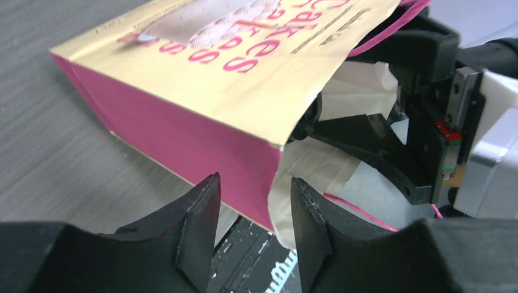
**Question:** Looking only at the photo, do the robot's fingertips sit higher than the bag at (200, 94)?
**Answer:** No.

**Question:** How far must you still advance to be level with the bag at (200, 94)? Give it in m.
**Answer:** 0.034 metres along the approach axis.

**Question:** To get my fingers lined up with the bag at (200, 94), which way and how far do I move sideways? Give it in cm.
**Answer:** It's 3.0 centimetres left.

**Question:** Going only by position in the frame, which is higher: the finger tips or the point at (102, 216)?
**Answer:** In the frame, the finger tips appear higher than the point at (102, 216).

